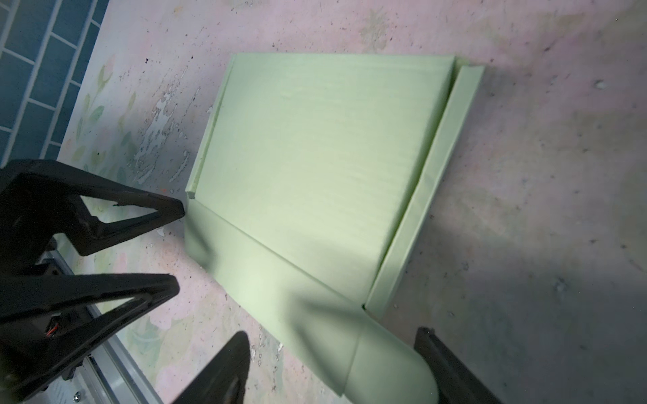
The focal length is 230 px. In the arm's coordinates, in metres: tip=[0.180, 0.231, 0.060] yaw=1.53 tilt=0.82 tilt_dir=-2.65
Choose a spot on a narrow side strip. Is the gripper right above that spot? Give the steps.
Narrow side strip: pixel (430, 185)
Where the gripper would land: (333, 337)
Offset right in the image ≈ 0.045 m
Offset up in the image ≈ 0.059 m
Image right, in the arm's axes = (cos(yaw), sin(yaw)) = (cos(1.53), sin(1.53)) = (0.041, 0.999)
Image up, in the arm's axes = (-sin(yaw), cos(yaw)) = (-0.999, 0.041)
Move = offset right × image right + offset up × image up = 0.045 × (0.041, 0.999) + 0.059 × (-0.999, 0.041) = (-0.057, 0.047) m
Goal = tip + move = (0.180, 0.231) + (-0.057, 0.047) = (0.123, 0.278) m
Distance to move = √((-0.057)² + 0.047²) = 0.074 m
Lined up (within 0.02 m)? 0.074 ≥ 0.02, so no
